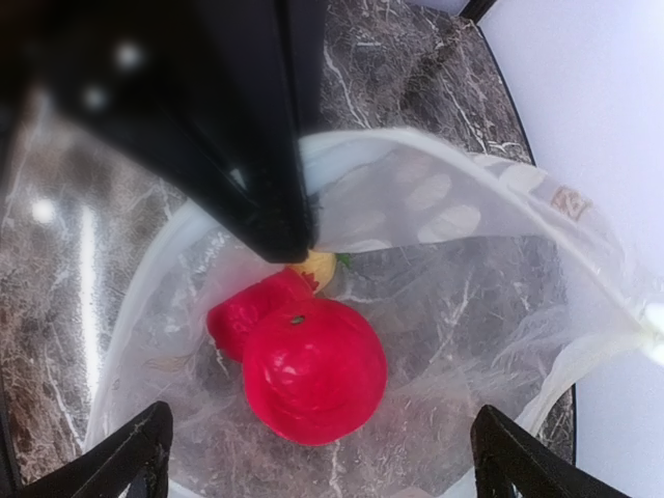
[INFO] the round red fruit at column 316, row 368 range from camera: 14.6 cm
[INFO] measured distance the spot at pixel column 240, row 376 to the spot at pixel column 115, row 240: 17.6 cm
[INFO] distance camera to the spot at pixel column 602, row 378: 38.7 cm
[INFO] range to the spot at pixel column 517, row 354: 39.1 cm
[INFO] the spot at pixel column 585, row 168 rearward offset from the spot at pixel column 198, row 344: 10.7 cm
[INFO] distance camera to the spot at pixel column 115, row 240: 30.3 cm
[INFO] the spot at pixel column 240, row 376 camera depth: 30.8 cm
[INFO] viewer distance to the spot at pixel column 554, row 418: 38.9 cm
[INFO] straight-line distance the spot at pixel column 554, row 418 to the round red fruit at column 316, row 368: 45.1 cm
